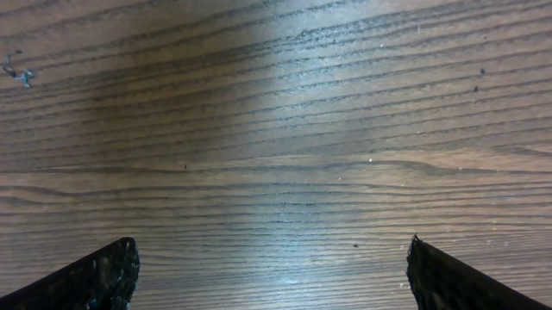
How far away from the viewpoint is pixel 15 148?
13.3 centimetres

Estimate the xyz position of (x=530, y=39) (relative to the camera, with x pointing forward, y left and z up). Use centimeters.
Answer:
(13.9, -12.7, 5.8)

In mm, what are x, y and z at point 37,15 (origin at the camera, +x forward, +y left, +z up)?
(117, 101, 59)

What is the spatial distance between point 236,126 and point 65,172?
0.09 metres

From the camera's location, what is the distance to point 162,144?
0.14 metres

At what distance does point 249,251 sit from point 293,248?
0.03 metres

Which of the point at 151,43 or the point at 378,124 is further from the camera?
the point at 378,124

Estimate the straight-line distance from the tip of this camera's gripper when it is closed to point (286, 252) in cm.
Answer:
7.7

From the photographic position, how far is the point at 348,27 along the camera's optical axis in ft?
0.42

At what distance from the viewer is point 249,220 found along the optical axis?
0.518 ft

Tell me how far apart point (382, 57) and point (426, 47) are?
0.02 metres

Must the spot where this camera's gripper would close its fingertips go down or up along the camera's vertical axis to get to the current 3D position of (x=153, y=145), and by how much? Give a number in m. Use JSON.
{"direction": "up", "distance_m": 0.039}

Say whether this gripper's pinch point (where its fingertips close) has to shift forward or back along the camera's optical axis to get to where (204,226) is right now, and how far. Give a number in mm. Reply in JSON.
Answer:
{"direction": "forward", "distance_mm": 61}

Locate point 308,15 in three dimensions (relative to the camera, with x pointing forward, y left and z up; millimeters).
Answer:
(126, -14, 64)

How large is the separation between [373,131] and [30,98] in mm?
165

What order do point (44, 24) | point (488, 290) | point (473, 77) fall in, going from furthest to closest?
point (473, 77) → point (44, 24) → point (488, 290)

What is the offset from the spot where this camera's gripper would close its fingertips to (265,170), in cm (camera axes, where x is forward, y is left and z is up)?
(5.4, 0.5, 2.6)

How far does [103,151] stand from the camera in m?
0.14

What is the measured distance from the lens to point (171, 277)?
166 mm

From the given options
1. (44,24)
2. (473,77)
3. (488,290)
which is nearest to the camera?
(488,290)

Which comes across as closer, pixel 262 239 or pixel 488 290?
pixel 488 290

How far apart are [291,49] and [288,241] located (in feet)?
0.35

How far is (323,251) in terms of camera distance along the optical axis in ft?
0.56

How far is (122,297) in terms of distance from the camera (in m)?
0.09

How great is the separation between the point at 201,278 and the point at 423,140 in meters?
0.15

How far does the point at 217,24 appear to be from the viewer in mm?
124

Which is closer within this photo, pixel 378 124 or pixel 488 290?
pixel 488 290
